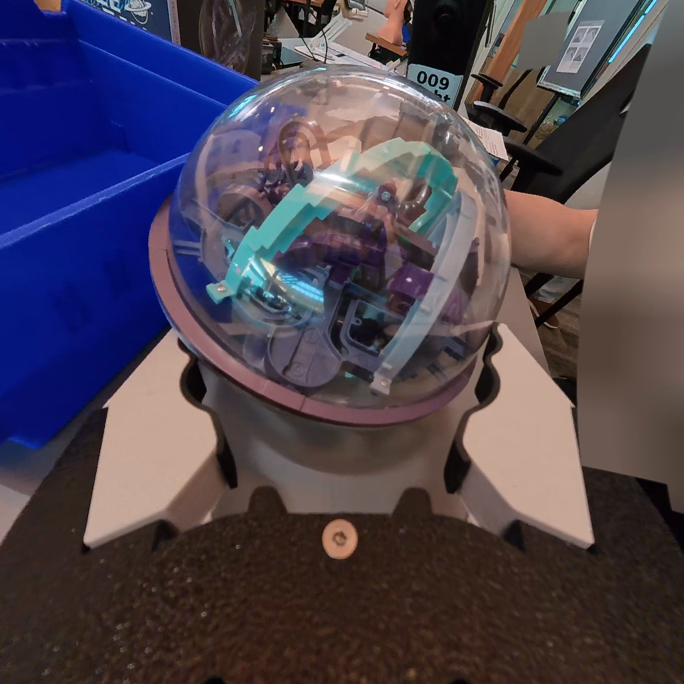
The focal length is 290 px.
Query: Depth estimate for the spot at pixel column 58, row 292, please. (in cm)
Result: ~10.1 cm.
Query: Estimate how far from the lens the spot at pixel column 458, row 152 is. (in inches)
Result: ~4.2 in.
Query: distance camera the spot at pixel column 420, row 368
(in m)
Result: ~0.104 m.
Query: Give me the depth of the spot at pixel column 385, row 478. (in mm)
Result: ~170 mm.
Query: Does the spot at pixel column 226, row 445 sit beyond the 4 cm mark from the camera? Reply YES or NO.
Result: YES.
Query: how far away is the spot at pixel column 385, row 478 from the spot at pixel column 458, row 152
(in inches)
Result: ~6.5 in.
